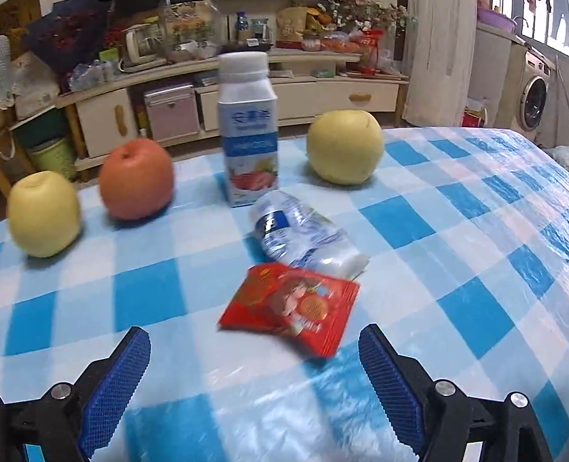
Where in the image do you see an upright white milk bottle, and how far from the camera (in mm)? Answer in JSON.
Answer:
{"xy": [248, 128], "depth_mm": 221}

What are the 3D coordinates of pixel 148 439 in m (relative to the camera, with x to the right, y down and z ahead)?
(-0.071, 0.112, 0.114)

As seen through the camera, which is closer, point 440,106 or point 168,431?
point 168,431

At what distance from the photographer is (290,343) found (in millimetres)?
167

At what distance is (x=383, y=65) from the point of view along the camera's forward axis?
1.333 meters

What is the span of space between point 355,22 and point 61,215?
5.504 ft

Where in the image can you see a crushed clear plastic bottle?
[302, 237]

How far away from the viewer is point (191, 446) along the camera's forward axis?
0.378ft

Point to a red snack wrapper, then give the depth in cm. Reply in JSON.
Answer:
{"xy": [291, 310], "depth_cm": 16.0}

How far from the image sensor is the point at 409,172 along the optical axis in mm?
326

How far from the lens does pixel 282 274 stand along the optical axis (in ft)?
0.590

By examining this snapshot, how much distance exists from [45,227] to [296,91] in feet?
4.261

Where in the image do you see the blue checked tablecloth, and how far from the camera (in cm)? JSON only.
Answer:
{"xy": [179, 449], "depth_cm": 11.3}

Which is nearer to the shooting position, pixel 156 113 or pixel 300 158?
pixel 300 158

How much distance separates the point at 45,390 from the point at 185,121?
1.219 meters

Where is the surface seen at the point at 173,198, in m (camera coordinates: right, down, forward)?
(-0.110, -0.034, 0.277)

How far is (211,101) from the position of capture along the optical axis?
115.7 cm

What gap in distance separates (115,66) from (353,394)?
1.359m

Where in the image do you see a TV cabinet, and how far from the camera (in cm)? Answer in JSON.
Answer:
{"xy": [293, 95], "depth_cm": 128.0}

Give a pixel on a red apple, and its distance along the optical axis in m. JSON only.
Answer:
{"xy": [137, 180], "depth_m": 0.223}

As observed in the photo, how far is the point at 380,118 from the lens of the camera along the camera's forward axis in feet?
5.239

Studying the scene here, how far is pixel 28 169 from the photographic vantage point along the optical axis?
1055 millimetres

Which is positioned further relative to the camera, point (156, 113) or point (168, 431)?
point (156, 113)
